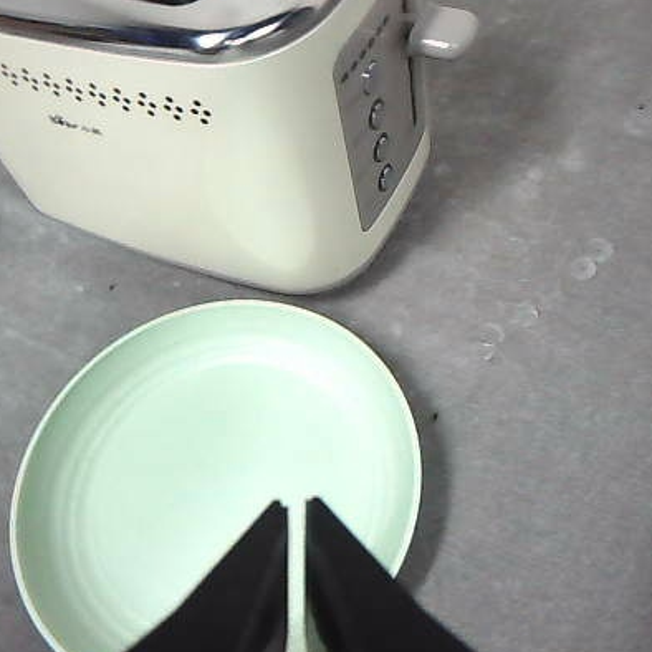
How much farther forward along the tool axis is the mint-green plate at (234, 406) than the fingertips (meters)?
0.254 m
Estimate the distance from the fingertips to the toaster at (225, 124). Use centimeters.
22.2 cm
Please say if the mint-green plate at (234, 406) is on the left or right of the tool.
Left
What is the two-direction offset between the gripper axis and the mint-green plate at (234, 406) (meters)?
0.032 m left, then 0.104 m down
